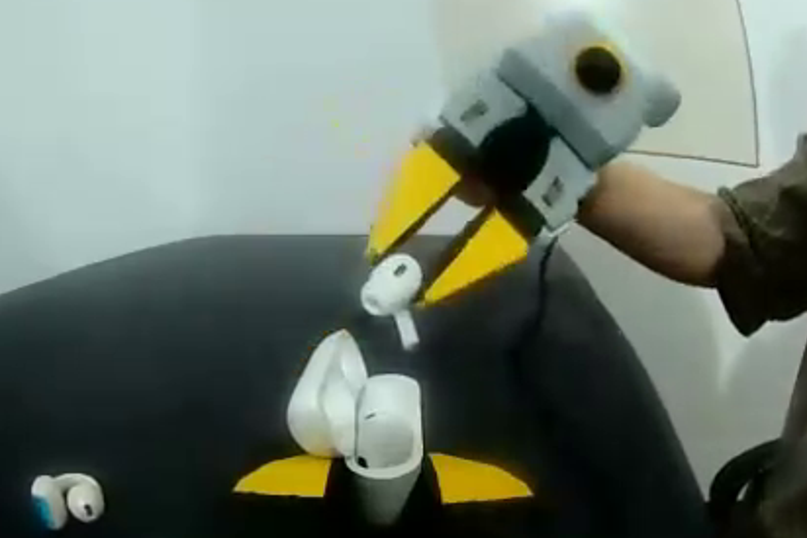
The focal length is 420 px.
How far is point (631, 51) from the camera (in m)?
0.148
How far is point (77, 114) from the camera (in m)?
0.482
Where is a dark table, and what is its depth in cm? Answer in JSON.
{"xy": [38, 351], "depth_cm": 22.3}
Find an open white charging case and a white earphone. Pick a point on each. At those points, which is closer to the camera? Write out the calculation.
Open white charging case: at (367, 429), depth ~ 10.2 cm
White earphone: at (392, 292), depth ~ 12.6 cm
Depths: 10.2 < 12.6
Closer to the camera: open white charging case
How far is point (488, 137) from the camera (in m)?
0.175
